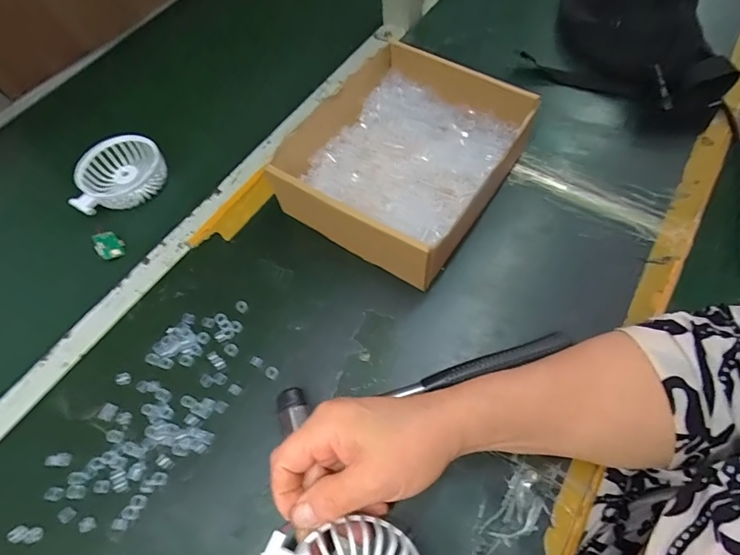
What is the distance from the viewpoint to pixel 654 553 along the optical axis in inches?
10.36

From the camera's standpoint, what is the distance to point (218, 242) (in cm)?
42.6

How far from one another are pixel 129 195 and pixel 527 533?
0.487 metres

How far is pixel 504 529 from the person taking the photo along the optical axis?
0.981 feet

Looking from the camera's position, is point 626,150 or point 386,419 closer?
point 386,419

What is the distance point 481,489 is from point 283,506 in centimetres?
14.3

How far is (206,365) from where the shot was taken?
36.3cm

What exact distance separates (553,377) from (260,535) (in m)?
0.234

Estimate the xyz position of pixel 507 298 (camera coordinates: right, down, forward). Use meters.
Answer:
(0.123, 0.019, 0.385)

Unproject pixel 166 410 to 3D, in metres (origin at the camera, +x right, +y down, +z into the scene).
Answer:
(-0.164, 0.108, 0.347)

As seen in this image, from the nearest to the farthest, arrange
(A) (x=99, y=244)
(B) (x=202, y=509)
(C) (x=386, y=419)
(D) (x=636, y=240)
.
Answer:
(C) (x=386, y=419), (B) (x=202, y=509), (D) (x=636, y=240), (A) (x=99, y=244)

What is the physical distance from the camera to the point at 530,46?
22.53 inches

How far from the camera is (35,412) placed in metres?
0.354

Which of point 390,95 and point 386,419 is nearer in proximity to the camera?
point 386,419

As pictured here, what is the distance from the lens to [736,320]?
0.930 ft

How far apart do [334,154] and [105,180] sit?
0.270 metres

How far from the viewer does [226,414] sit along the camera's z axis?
0.344 meters

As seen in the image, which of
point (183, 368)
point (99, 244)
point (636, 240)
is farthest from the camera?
point (99, 244)

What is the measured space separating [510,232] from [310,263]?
194mm

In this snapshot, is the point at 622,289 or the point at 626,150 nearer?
the point at 622,289

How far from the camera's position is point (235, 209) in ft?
1.442

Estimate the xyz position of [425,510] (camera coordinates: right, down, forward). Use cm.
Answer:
(4.0, 16.8, 31.1)

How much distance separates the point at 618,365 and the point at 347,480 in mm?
193
